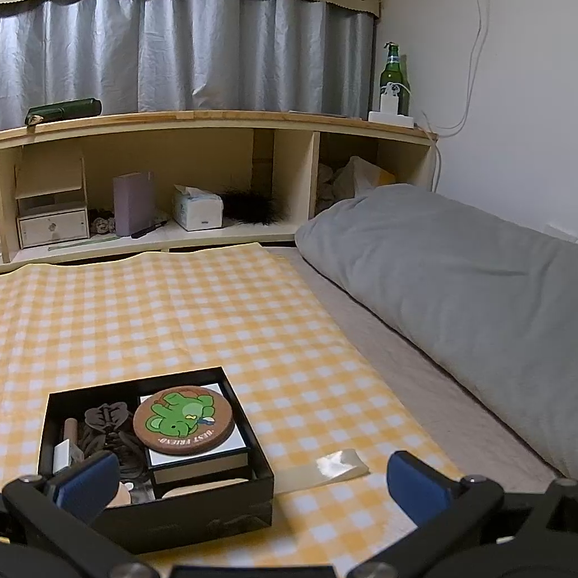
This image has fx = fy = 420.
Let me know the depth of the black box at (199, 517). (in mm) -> Roughly 311 millimetres.
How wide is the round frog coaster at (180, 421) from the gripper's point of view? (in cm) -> Probably around 9.6 centimetres.
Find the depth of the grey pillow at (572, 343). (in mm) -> Looks like 417 millimetres.
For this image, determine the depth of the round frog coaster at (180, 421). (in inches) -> Roughly 15.3 inches from the viewpoint.
